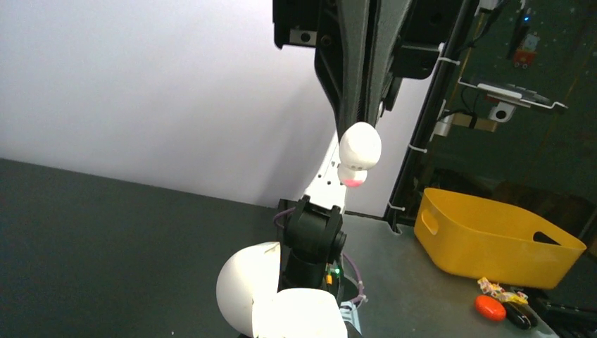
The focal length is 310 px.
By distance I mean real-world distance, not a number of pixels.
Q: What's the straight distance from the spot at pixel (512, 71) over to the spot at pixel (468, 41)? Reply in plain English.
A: Around 237.4 cm.
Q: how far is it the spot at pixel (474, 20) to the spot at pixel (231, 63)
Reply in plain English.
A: Looks like 54.0 cm.
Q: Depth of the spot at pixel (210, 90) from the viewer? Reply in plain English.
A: About 69.0 cm from the camera.
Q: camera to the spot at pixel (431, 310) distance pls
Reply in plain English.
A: 52.3 cm.
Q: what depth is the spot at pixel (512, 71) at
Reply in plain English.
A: 250.8 cm from the camera.
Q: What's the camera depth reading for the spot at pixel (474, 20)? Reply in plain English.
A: The spot at pixel (474, 20) sits about 65.9 cm away.
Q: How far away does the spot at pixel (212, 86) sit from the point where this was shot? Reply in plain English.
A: Approximately 68.7 cm.
